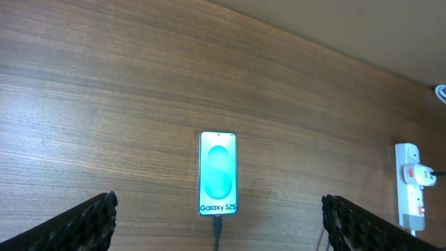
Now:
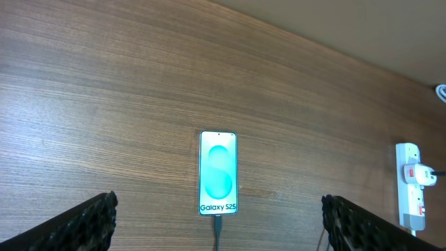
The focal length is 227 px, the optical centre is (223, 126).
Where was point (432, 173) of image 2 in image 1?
[431, 173]
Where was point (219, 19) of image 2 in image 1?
[219, 19]
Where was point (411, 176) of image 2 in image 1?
[410, 176]
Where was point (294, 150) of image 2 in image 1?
[293, 150]
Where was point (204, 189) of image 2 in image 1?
[204, 190]
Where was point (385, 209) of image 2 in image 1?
[385, 209]
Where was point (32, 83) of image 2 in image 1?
[32, 83]
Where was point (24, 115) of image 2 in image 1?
[24, 115]
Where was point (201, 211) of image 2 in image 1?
[201, 211]
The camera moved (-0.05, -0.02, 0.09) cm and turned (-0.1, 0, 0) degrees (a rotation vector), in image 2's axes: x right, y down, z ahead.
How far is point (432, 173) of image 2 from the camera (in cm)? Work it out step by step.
Same point in image 1: (431, 173)
Lens distortion: small
Without the rotation = (431, 173) rotated by (0.1, 0, 0) degrees = (431, 173)
Shift in x = 431 - 432 = -1 px, too small to triangulate
Depth by eye ≈ 51.3 cm
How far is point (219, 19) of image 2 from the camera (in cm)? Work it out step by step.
Same point in image 1: (219, 19)
Lens distortion: small
Without the rotation = (219, 19) rotated by (0.1, 0, 0) degrees = (219, 19)
Shift in x = 219 - 219 = 0 px, too small to triangulate
Depth by eye ≈ 47.6 cm
